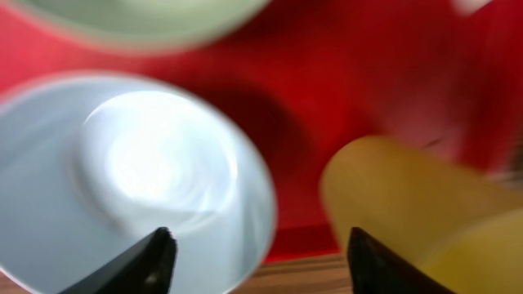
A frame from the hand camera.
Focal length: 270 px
left/right distance from the fingertips to the pale blue-white bowl @ (140,171)
Give it in m. Reply in plain English.
Should be 0.068 m to the left.
Determine if the end effector, advanced 0.07 m along its pointing direction, would still be short of the pale blue-white bowl @ (140,171). Yes or no?
no
In your own frame, how far and which ways do you need to move to touch the green bowl @ (140,16) in m? Reply in plain English.
Roughly 0.055 m to the left, 0.073 m up and 0.063 m forward.
